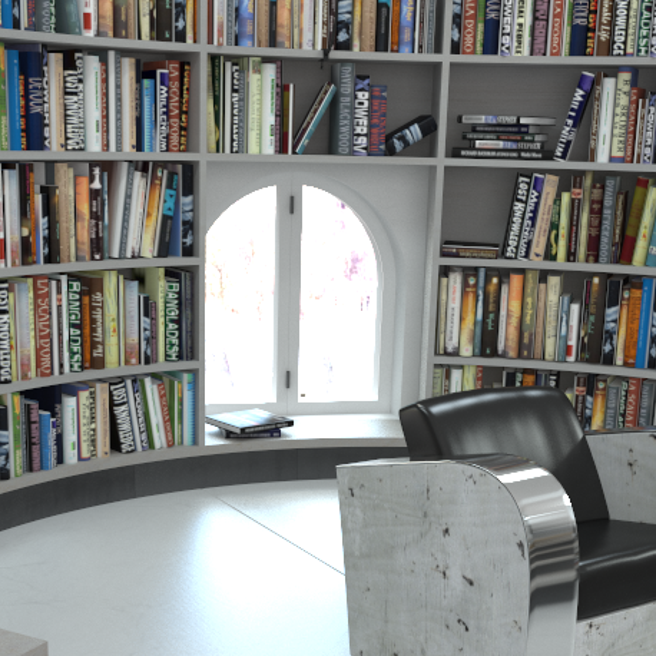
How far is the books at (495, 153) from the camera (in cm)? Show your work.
Edges: (453, 152), (551, 155)
True size ≈ 38.9 cm
Size in pixels = √((551 − 453)² + (155 − 152)²) = 98 px
Focal length ≈ 1270 px
Depth = focal length × true size ÷ size in pixels = 1270 × 38.9 ÷ 98 = 504.1 cm
